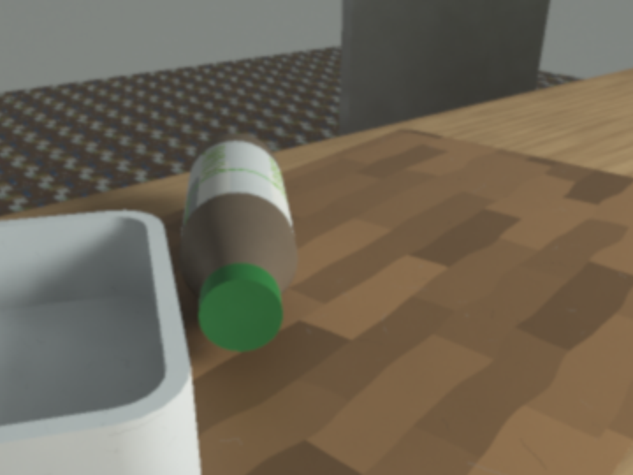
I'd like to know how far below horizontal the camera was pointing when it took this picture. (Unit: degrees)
25
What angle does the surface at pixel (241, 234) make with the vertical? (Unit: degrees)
68
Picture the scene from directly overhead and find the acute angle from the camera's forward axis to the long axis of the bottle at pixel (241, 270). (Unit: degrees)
7
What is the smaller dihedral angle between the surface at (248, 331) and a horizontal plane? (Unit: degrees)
90
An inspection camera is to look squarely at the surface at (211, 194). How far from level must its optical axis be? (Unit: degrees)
65
